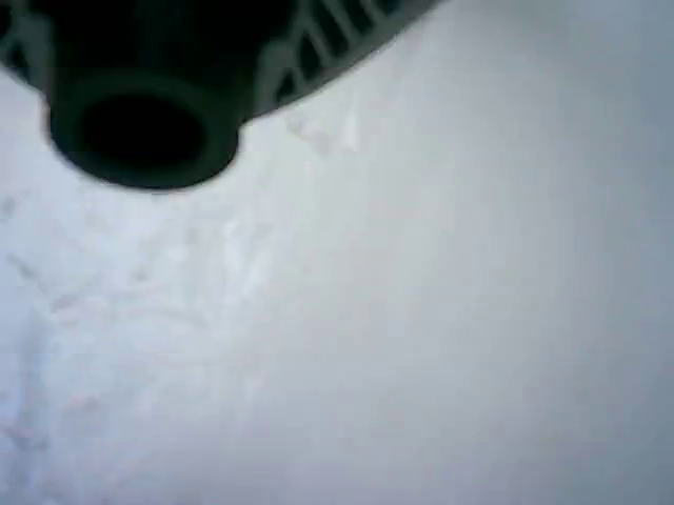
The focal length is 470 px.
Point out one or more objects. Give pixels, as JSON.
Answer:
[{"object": "held sleeve", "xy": [142, 117]}]

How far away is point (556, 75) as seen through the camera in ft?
0.60

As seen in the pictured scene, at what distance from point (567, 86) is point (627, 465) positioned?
0.21 m

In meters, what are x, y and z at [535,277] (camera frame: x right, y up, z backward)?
(0.086, -0.011, -0.217)

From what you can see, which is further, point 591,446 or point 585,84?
point 591,446

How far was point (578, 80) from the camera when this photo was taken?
0.606ft

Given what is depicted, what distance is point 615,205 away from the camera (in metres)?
0.20

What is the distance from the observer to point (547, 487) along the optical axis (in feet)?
0.87

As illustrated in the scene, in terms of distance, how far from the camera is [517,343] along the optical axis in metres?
0.23

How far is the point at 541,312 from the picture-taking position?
0.23 metres

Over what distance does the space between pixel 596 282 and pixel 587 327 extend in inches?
0.95

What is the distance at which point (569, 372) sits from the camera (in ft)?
0.78

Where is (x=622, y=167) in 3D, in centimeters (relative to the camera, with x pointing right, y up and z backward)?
(11.4, 3.5, -19.8)

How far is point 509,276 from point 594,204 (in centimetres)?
4.7

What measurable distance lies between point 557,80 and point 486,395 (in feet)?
0.50

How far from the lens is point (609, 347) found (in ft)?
0.76
